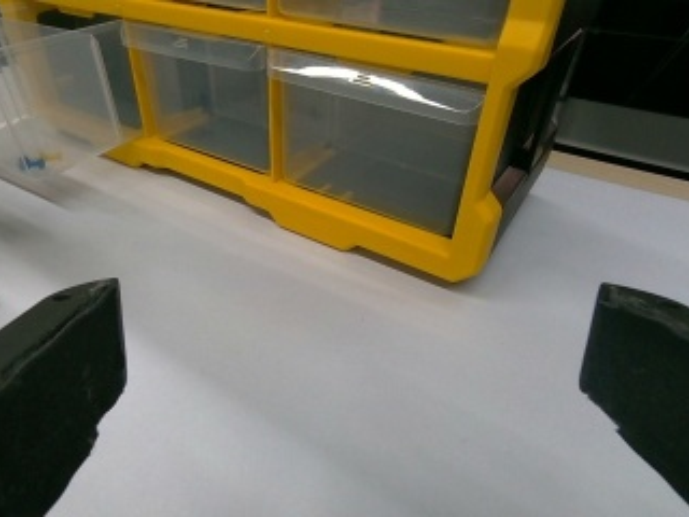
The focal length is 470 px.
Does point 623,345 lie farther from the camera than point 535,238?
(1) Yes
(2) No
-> 2
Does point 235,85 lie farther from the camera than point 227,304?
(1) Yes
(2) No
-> 1
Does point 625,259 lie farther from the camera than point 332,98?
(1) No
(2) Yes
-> 2
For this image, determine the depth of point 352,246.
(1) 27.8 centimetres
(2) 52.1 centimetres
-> 1
